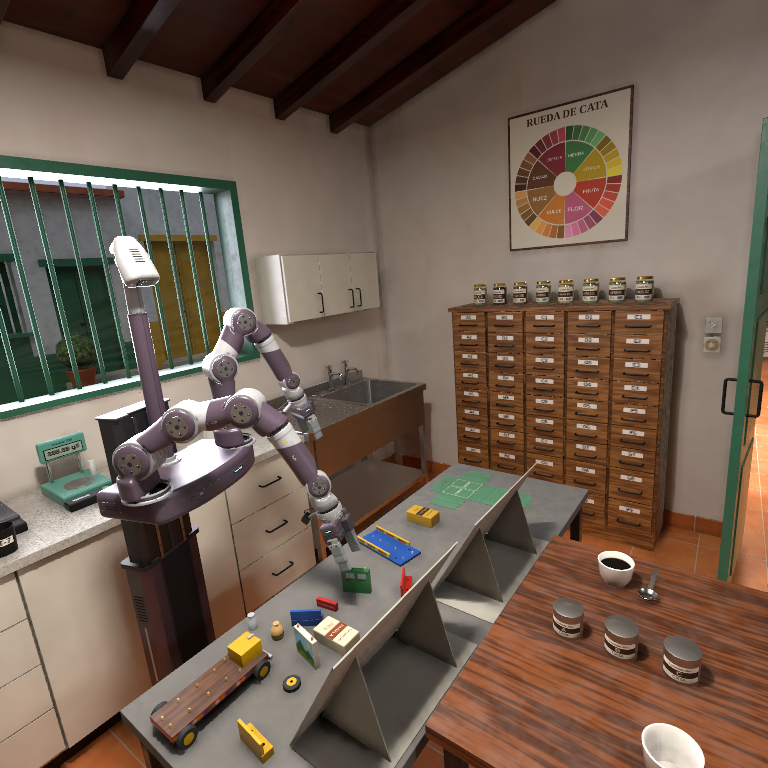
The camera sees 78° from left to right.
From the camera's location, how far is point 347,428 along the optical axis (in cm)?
283.5

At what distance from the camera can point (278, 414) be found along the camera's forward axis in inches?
47.31

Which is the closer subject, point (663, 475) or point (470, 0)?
point (470, 0)

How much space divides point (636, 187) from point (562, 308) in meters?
0.81

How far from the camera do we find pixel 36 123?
2012mm

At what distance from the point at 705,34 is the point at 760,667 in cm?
287.8

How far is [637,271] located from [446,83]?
1.81 m

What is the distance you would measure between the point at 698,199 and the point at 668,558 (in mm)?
2006

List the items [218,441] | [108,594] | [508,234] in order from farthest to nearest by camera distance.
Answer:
[508,234]
[108,594]
[218,441]

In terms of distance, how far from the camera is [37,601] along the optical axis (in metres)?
1.64

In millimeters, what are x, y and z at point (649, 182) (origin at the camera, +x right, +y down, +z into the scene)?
(1501, -1139, 2681)

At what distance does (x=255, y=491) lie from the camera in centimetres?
235.0

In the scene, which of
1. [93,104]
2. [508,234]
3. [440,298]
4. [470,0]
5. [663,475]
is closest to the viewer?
[93,104]

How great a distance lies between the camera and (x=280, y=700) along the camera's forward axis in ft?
3.35

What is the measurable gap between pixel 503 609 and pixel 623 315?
1.92 m

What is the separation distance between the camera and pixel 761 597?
1.14m

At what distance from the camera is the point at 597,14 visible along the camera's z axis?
2.65 metres

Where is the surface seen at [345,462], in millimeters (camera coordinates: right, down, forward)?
(-231, 471, 2846)

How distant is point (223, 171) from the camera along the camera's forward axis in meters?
2.73

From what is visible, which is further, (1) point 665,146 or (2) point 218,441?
(1) point 665,146

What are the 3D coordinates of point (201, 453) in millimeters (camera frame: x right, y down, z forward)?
(-588, 224, 1528)

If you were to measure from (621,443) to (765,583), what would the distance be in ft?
3.16

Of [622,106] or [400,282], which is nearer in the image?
[622,106]
